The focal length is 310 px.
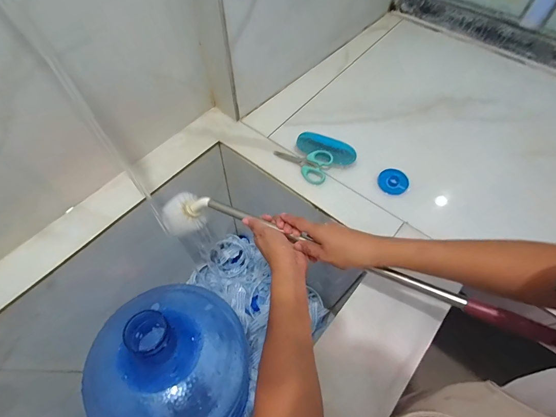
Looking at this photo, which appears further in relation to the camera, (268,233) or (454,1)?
(454,1)

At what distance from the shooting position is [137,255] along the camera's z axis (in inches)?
30.75

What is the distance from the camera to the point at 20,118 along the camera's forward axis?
17.24 inches

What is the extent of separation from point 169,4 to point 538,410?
67.8cm

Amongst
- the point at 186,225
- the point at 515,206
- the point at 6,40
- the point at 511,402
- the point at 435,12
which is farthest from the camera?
the point at 435,12

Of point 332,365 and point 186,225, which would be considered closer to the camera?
point 332,365

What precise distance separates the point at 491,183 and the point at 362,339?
21.64 inches

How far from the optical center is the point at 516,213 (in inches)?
29.75

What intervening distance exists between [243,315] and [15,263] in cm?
50.7

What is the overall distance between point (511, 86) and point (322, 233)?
772 millimetres

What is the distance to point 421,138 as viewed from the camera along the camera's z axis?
0.788 metres

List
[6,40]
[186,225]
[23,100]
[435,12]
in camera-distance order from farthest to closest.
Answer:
1. [435,12]
2. [186,225]
3. [23,100]
4. [6,40]

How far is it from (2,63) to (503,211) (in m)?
1.004

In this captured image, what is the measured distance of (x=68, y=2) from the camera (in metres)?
0.431

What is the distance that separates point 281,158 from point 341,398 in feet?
1.413

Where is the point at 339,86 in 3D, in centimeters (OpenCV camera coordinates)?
(14.9, -29.8, 76.6)

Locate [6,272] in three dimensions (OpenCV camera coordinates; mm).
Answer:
(-463, 111, 518)

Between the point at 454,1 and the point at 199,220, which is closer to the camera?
the point at 199,220

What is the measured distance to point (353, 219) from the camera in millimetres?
568

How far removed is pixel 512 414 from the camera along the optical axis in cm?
24.2

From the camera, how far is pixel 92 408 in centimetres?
43.2

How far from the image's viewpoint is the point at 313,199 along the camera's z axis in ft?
1.918

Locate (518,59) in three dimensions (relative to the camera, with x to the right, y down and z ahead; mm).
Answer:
(604, -374, 796)
